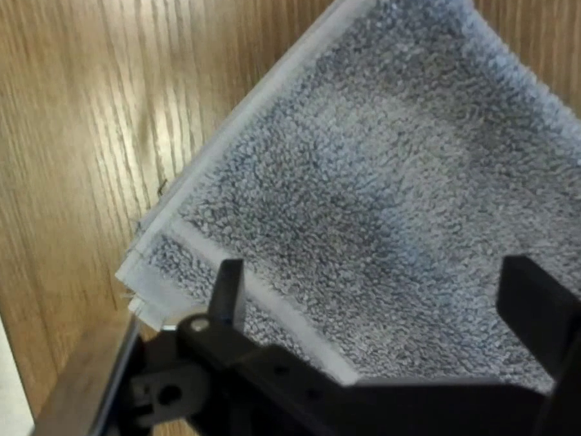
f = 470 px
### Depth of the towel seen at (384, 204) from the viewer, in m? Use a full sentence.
The towel seen at (384, 204) is at a depth of 0.197 m.

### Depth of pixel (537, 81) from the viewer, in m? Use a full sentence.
Pixel (537, 81) is at a depth of 0.182 m.

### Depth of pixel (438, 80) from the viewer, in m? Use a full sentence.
Pixel (438, 80) is at a depth of 0.181 m.

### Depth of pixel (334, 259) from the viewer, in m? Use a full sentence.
Pixel (334, 259) is at a depth of 0.205 m.

